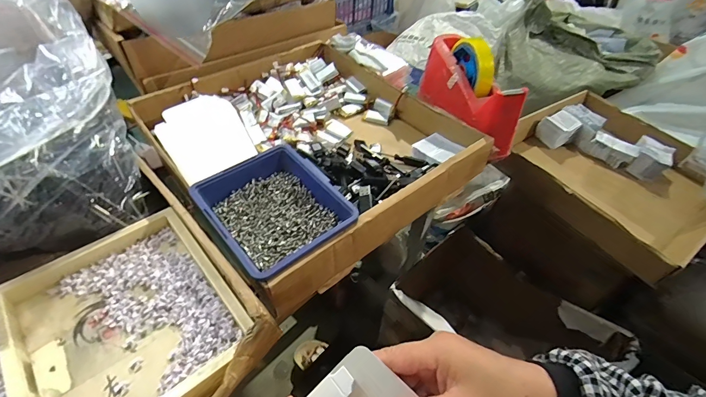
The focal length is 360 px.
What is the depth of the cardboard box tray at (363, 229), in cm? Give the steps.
Opposite edges: (258, 296), (485, 134)
Actual size ≈ 38.9 cm
Size in the image = √((485 - 258)² + (296 - 134)²) = 279 px
Distance from the camera = focal length · actual size / size in the image = 360 · 38.9 / 279 = 50.2 cm
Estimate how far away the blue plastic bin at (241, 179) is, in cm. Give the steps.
Opposite edges: (226, 246), (328, 178)
Actual size ≈ 13.2 cm
Size in the image = √((328 - 226)² + (246 - 178)²) = 123 px
Distance from the camera = focal length · actual size / size in the image = 360 · 13.2 / 123 = 38.6 cm
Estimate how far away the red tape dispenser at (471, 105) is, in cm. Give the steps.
Opposite edges: (429, 50), (517, 125)
Actual size ≈ 16.8 cm
Size in the image = √((517 - 429)² + (125 - 50)²) = 116 px
Distance from the camera = focal length · actual size / size in the image = 360 · 16.8 / 116 = 52.1 cm
